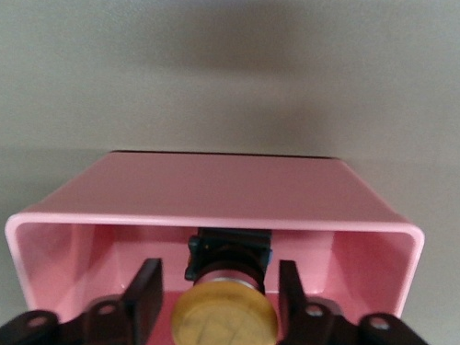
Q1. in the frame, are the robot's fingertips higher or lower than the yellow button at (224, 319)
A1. The robot's fingertips are higher in the frame.

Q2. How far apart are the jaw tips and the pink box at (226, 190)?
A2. About 4.7cm straight-line.

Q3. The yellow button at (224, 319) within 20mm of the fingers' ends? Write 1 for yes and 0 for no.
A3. 0

